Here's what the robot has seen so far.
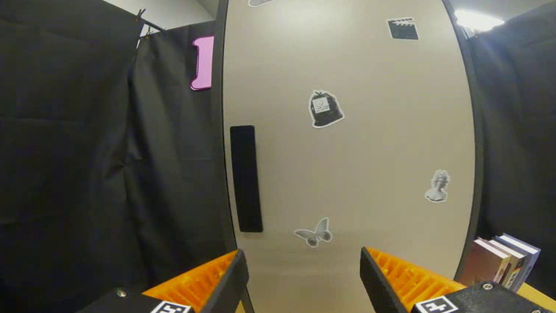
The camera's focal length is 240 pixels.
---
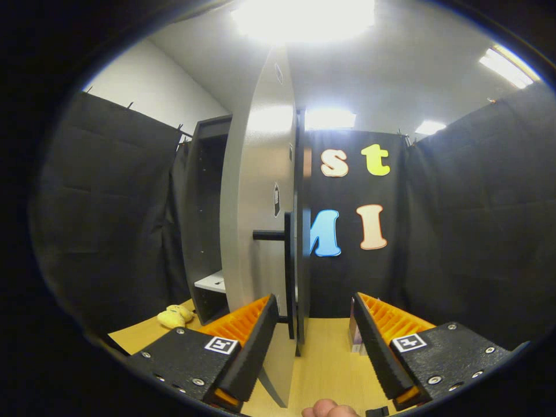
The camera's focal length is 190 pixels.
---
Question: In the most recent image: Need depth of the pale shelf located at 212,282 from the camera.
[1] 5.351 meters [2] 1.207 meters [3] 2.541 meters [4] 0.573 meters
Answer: [4]

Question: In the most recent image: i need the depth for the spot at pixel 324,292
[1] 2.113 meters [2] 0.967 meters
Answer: [2]

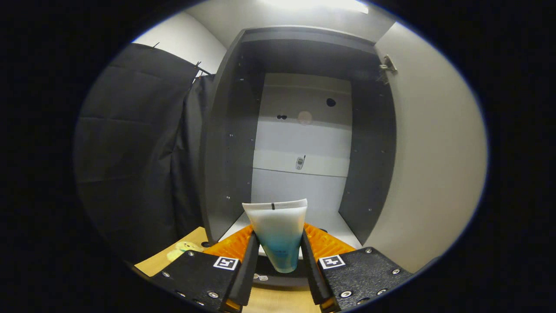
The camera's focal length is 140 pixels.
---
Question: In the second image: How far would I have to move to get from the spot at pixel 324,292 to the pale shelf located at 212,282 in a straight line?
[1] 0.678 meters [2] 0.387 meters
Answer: [1]

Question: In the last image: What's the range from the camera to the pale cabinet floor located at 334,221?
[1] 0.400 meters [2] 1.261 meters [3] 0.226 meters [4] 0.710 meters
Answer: [1]

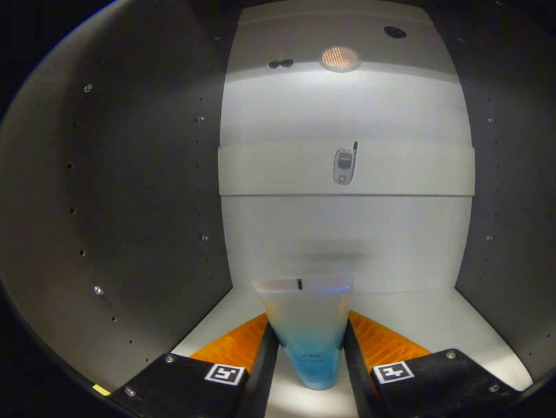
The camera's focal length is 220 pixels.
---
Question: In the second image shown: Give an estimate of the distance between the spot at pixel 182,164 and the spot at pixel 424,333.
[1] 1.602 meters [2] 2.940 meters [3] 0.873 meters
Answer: [1]

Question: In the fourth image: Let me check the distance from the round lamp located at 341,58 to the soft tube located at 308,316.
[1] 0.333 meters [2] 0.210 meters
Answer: [1]

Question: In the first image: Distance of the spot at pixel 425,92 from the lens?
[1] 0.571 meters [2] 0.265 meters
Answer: [2]

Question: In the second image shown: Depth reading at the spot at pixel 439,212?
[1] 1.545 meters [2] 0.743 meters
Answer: [2]

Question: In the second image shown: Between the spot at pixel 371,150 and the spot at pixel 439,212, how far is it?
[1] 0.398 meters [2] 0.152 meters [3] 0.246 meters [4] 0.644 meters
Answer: [4]

